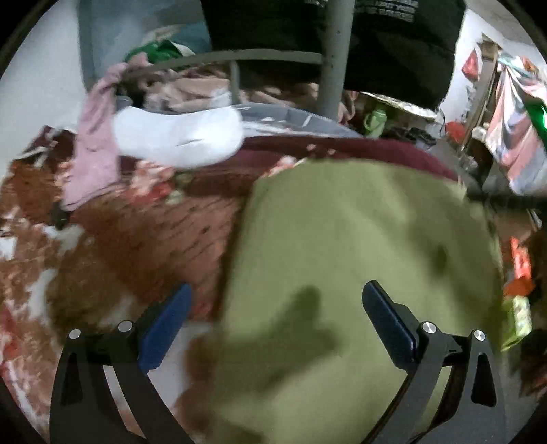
Seen from the camera, the grey metal bed frame post located at <333, 58> lies at a depth of 28 cm.
When the white cloth located at <178, 137> and the red floral blanket located at <113, 246> are compared by camera distance, the farther is the white cloth.
A string stretched from the point at <190, 88> to the red floral blanket located at <113, 246> would measure 37 cm.
